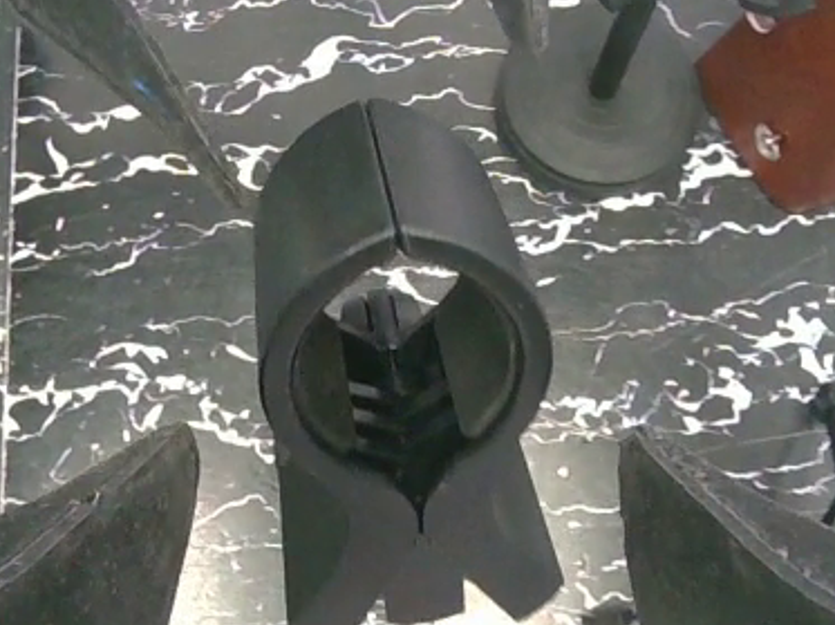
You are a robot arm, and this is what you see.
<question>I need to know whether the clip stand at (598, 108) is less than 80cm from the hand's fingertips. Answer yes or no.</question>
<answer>yes</answer>
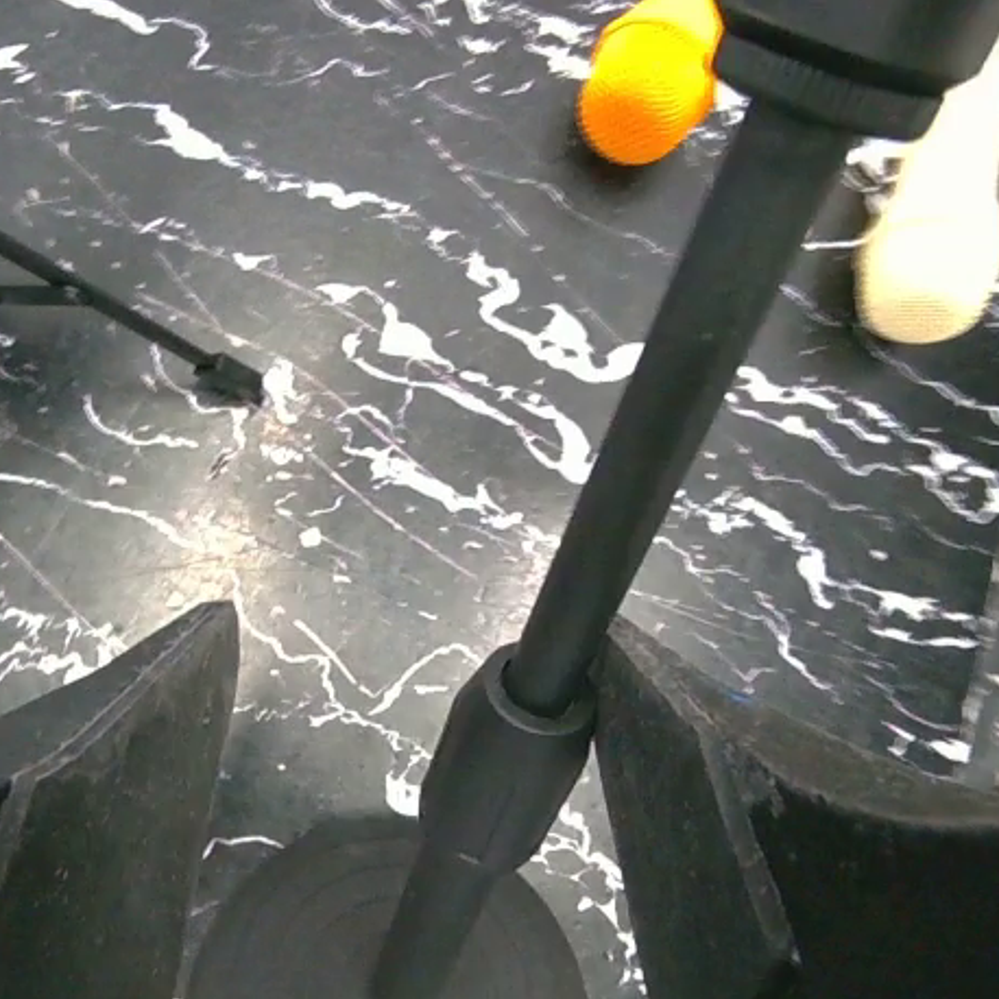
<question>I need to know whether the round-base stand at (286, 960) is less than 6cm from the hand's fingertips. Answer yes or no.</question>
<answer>no</answer>
